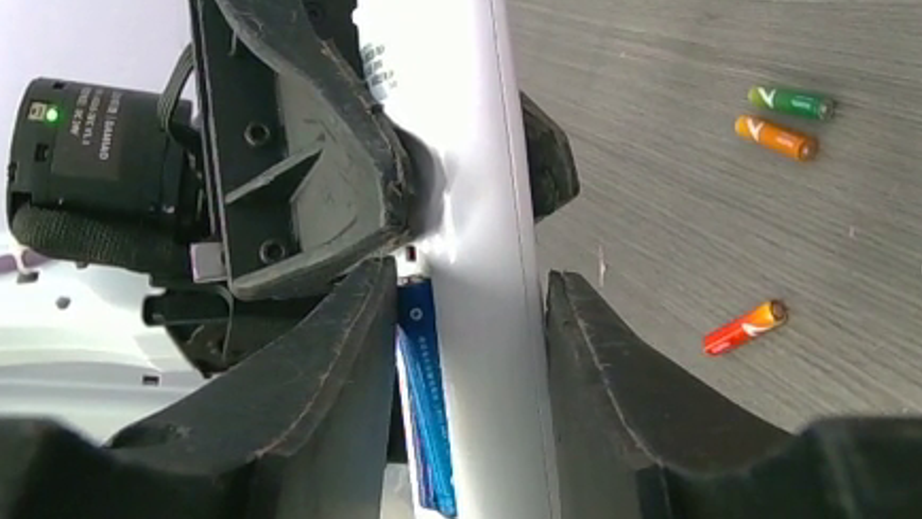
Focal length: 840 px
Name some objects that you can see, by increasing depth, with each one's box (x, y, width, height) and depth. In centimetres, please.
- blue battery: [397, 279, 60, 240]; 14.9 cm
- orange battery: [703, 300, 83, 55]; 33.8 cm
- green battery: [748, 87, 87, 34]; 34.0 cm
- orange battery: [735, 115, 83, 47]; 34.2 cm

